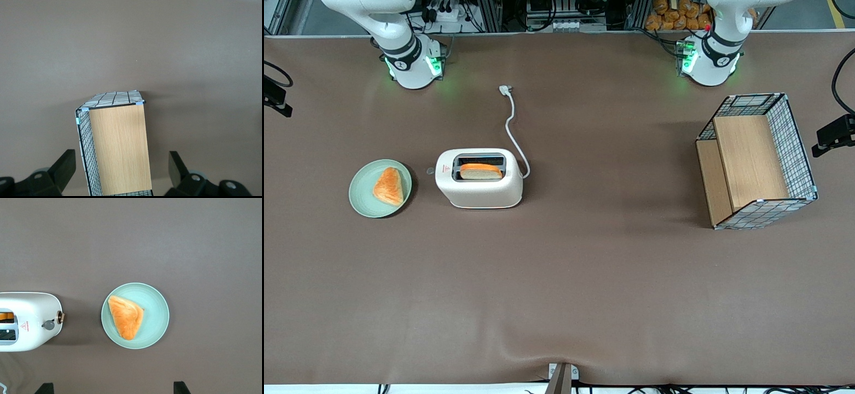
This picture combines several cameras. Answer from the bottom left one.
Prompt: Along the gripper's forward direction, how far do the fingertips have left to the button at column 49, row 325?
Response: roughly 0.329 metres

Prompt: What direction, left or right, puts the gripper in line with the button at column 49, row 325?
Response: left

